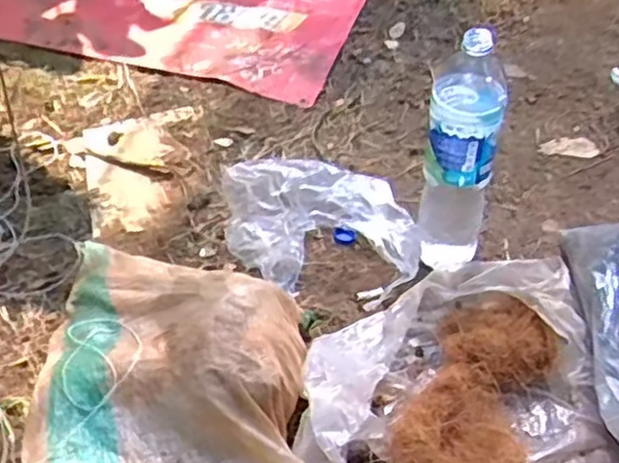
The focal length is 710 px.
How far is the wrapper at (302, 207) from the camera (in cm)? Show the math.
Opposite edges: (225, 228), (418, 228)
True size ≈ 25.0 cm
Apparent size = 418 - 225 = 193 px
Distance = focal length × true size / apparent size = 710 × 25.0 / 193 = 92.0 cm
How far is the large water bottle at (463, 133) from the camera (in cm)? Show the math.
Opposite edges: (478, 26), (446, 269)
True size ≈ 30.0 cm
Apparent size = √((478 - 446)² + (269 - 26)²) = 245 px
Distance = focal length × true size / apparent size = 710 × 30.0 / 245 = 86.9 cm
